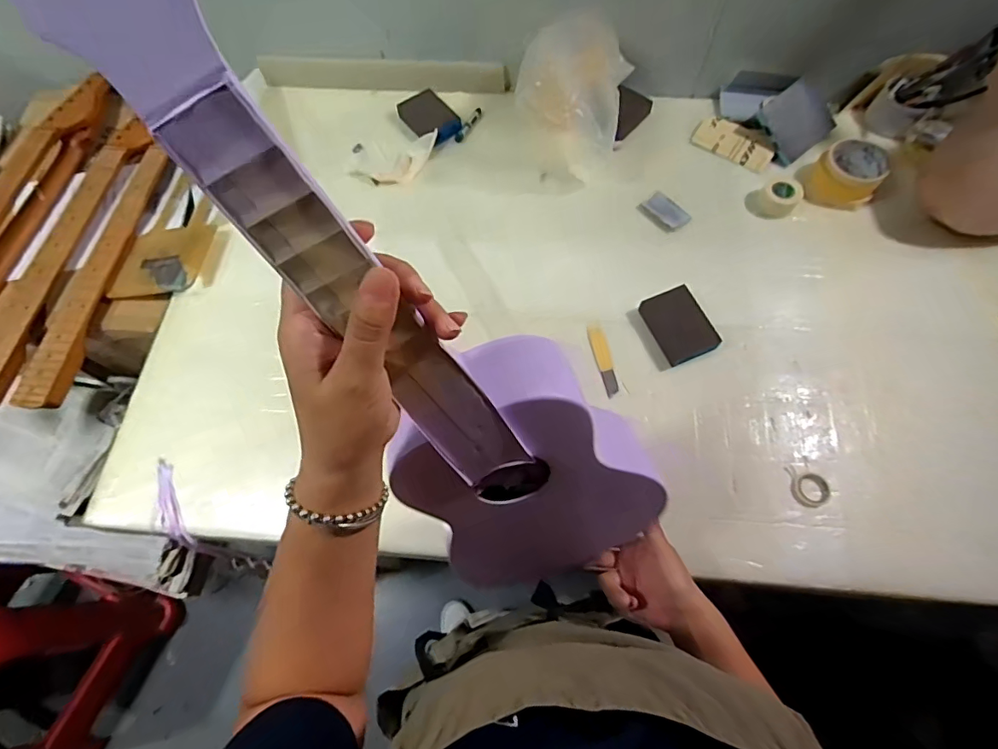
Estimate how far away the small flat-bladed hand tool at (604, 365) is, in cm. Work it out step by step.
Opposite edges: (592, 325), (614, 395)
Physical size parallel to the image plane ≈ 9.8 cm
Apparent size = √((614 − 592)² + (395 − 325)²) = 73 px
Focal length ≈ 500 px
Distance from the camera = focal length × physical size / apparent size = 500 × 9.8 / 73 = 67.1 cm
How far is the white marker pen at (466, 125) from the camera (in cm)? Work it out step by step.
Opposite edges: (481, 108), (455, 142)
Physical size parallel to the image plane ≈ 7.2 cm
Apparent size = √((481 − 455)² + (142 − 108)²) = 43 px
Distance from the camera = focal length × physical size / apparent size = 500 × 7.2 / 43 = 83.7 cm
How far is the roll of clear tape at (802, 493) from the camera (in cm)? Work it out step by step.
Opposite edges: (790, 490), (830, 490)
Physical size parallel to the image plane ≈ 4.7 cm
Apparent size = 830 − 790 = 40 px
Distance from the camera = focal length × physical size / apparent size = 500 × 4.7 / 40 = 58.8 cm
